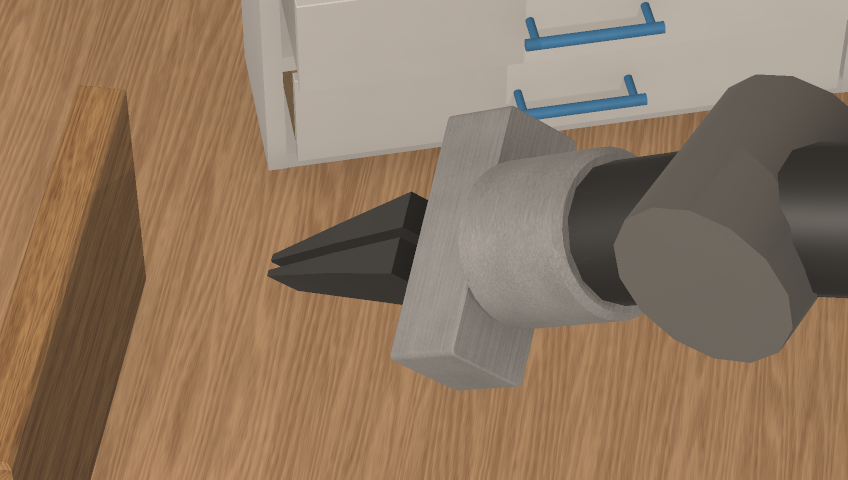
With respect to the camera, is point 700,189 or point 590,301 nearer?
point 700,189

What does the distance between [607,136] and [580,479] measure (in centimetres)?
40.3

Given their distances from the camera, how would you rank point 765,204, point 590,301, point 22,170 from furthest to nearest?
1. point 22,170
2. point 590,301
3. point 765,204

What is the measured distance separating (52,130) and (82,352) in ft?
1.38

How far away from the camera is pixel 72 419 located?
2.36 meters

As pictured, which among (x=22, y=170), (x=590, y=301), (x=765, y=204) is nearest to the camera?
(x=765, y=204)

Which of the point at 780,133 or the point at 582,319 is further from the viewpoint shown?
the point at 582,319

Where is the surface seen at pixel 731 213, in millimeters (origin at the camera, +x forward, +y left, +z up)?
(1038, -109, 9)

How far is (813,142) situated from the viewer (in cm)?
106.4

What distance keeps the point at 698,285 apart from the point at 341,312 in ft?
5.03

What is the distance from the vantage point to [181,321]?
257.9cm

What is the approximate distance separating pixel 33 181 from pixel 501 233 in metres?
1.60

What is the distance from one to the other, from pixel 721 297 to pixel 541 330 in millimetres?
1513

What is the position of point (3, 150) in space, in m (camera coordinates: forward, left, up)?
(2.718, 0.392, 0.083)

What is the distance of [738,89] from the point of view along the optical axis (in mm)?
1094

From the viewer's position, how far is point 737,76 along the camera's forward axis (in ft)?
8.89

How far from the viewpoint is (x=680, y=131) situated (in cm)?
273.6

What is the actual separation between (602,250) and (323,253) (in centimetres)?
19.1

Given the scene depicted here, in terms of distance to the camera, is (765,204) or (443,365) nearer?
(765,204)

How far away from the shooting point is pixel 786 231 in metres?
1.04

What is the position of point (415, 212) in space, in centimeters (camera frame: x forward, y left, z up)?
(120.7, 0.4, 1.1)

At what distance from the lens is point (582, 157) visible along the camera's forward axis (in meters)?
1.13

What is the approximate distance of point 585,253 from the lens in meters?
1.11
